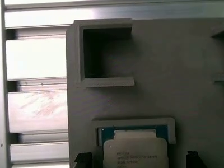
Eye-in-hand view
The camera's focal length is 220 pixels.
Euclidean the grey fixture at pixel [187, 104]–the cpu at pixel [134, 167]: 59 millimeters
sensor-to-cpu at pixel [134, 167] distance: 148 millimeters
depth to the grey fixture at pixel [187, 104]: 162 millimeters
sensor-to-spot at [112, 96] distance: 164 millimeters
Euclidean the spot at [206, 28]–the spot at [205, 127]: 74 millimeters
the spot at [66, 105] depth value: 172 millimeters
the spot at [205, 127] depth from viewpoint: 162 millimeters
